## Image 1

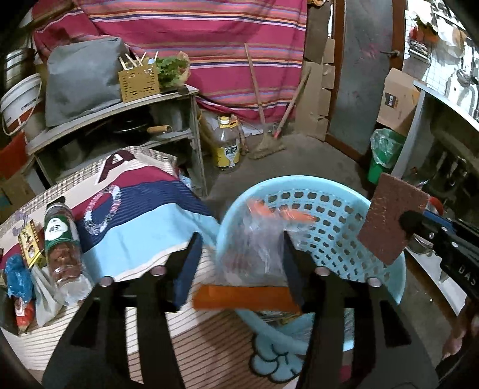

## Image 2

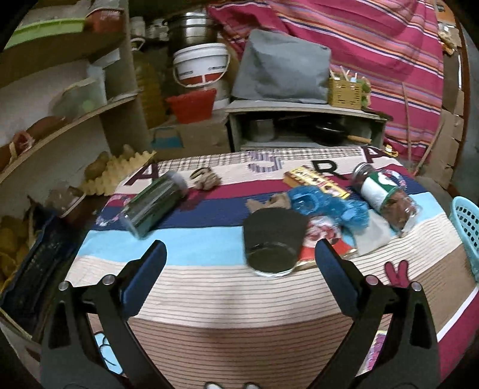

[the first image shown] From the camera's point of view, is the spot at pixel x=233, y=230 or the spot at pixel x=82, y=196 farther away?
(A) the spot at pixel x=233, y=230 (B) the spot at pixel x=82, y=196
B

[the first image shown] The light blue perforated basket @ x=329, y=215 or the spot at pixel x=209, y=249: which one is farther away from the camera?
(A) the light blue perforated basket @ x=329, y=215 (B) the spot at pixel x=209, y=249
A

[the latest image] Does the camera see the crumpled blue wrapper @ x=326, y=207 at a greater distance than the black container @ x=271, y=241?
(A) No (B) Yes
B

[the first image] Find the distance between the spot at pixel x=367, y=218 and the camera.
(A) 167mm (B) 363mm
A

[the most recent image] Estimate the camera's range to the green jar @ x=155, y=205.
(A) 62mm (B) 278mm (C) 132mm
B

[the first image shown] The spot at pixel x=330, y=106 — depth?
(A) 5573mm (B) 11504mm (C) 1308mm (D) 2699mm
C

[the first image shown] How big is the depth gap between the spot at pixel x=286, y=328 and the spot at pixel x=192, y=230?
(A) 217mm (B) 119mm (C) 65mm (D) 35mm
C

